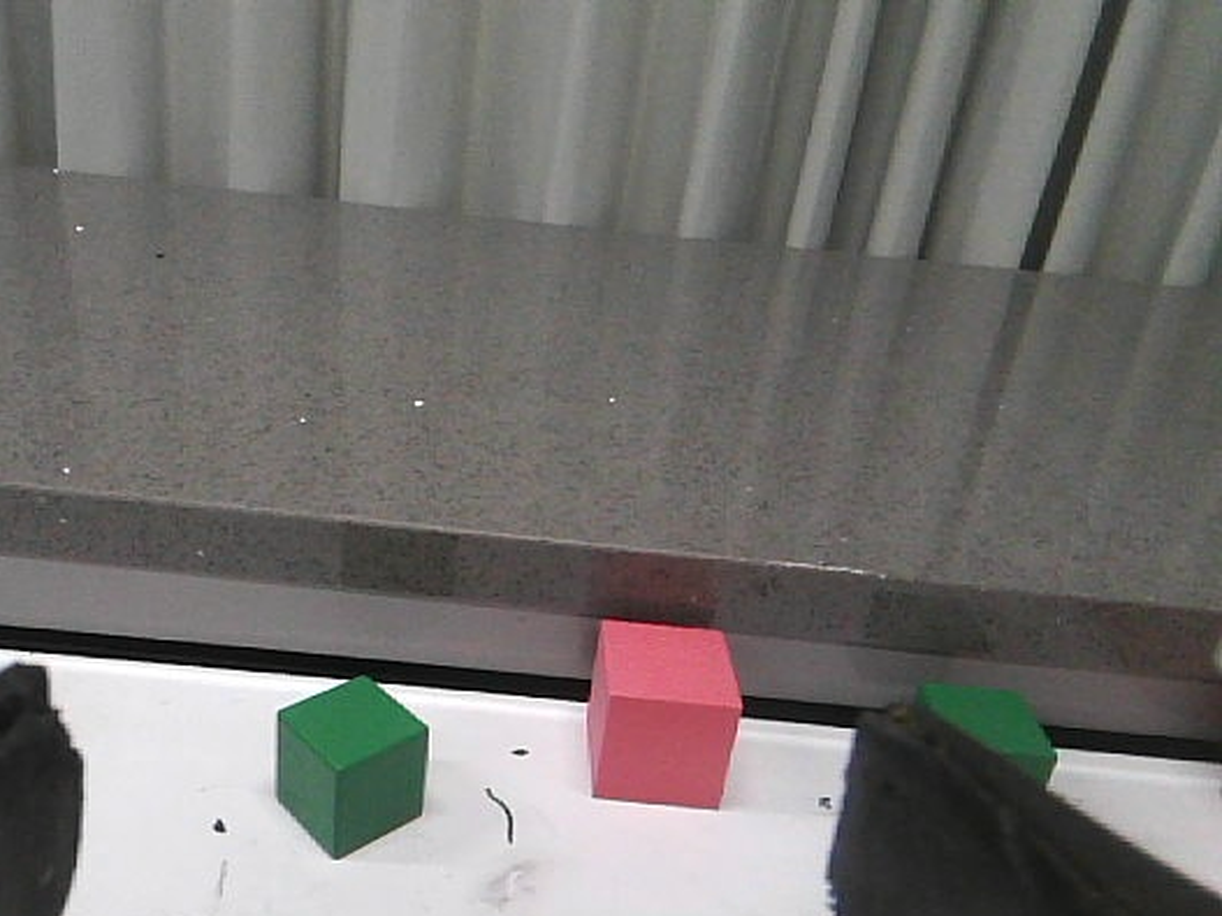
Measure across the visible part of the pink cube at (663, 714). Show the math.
Actual size ≈ 8.1 cm
Edges: (655, 800), (672, 627)
Size in pixels = √((672 - 655)² + (800 - 627)²) = 174 px
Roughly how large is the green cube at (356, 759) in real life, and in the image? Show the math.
Actual size ≈ 7.2 cm
Edges: (282, 799), (423, 724)
Size in pixels = √((423 - 282)² + (799 - 724)²) = 160 px
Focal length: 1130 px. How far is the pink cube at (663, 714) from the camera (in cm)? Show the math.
Distance = focal length · actual size / size in pixels = 1130 · 8.1 / 174 = 52.6 cm
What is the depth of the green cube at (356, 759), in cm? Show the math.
Distance = focal length · actual size / size in pixels = 1130 · 7.2 / 160 = 50.9 cm
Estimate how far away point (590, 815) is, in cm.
51.9
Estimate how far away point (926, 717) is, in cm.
9.2
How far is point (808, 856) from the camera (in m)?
0.509
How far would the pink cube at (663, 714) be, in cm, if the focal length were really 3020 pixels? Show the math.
Distance = focal length · actual size / size in pixels = 3020 · 8.1 / 174 = 140.6 cm
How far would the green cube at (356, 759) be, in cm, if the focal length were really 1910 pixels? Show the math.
Distance = focal length · actual size / size in pixels = 1910 · 7.2 / 160 = 86.0 cm
